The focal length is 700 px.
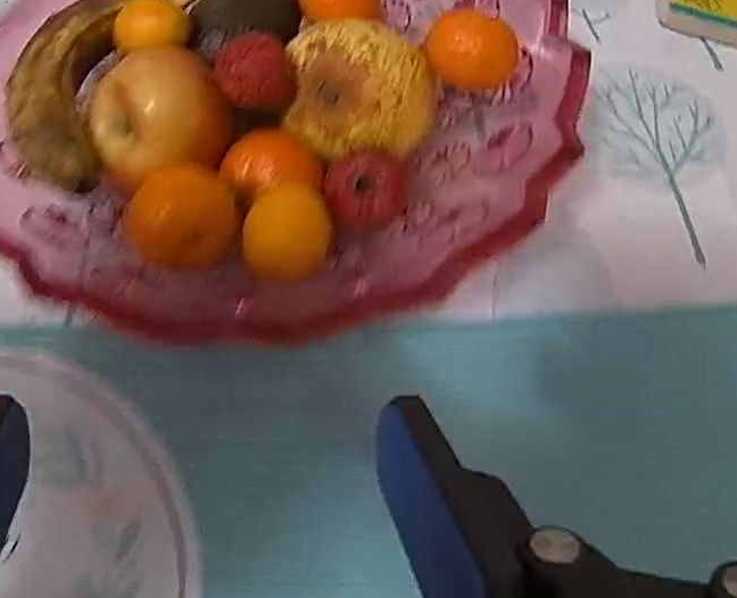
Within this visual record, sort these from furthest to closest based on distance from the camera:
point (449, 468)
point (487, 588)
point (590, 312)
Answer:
point (590, 312) > point (449, 468) > point (487, 588)

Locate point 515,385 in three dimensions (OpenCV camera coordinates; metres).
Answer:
(0.060, 0.035, 0.274)

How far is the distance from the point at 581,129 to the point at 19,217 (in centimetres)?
26.6

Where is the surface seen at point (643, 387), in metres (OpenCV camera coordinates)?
(0.116, 0.038, 0.274)

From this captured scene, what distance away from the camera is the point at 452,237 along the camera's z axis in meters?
0.245

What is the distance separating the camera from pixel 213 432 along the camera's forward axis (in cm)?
26.2

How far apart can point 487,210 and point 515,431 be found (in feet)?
0.281

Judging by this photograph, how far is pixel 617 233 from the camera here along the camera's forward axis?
0.307 m

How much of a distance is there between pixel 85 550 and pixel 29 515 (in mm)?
28

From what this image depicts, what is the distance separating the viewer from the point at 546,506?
252 mm

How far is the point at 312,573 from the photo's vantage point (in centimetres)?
23.9

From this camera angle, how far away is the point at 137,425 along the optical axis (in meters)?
0.262

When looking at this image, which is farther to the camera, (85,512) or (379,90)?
(379,90)

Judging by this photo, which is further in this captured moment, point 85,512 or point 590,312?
point 590,312

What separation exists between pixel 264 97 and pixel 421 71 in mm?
67

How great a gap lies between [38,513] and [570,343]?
0.225 metres

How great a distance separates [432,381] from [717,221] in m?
0.166

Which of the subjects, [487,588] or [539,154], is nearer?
[487,588]

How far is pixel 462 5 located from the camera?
31.6 centimetres

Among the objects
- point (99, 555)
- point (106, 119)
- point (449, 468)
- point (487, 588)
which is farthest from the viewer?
point (106, 119)

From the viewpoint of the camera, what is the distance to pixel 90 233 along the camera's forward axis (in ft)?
0.848

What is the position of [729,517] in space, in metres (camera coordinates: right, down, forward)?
(0.152, 0.090, 0.248)

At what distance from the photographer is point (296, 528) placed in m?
0.247
